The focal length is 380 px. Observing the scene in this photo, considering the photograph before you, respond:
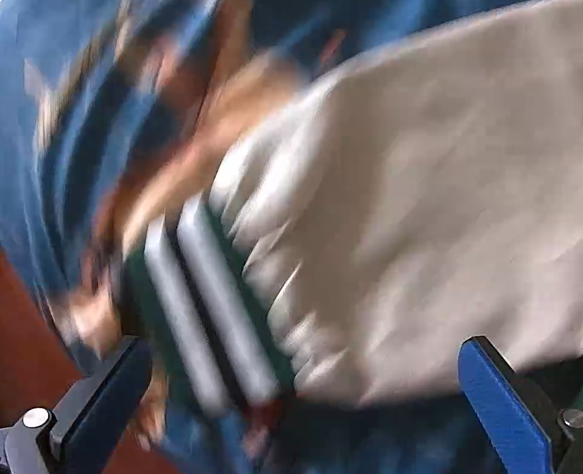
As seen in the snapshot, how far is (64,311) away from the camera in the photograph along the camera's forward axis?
0.203 metres

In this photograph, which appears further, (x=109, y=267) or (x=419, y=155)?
(x=109, y=267)

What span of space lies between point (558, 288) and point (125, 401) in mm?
153

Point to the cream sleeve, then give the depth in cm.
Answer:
(514, 180), 11.7 cm

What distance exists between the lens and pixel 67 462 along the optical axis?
57 millimetres

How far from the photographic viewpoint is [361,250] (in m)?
0.122

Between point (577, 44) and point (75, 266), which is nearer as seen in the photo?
point (577, 44)

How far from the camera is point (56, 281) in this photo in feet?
0.663

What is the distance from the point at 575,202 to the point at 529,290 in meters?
0.042

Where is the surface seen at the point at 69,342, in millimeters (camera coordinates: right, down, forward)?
(-145, 70, 205)

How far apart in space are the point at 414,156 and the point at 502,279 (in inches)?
2.21

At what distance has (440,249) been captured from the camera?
4.83 inches

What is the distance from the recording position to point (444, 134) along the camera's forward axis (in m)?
0.119

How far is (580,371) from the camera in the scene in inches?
4.58

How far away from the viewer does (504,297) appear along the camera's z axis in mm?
119

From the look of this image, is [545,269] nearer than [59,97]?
Yes

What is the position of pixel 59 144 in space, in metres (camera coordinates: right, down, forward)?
(-0.142, -0.055, 0.191)

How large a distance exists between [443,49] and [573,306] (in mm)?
112
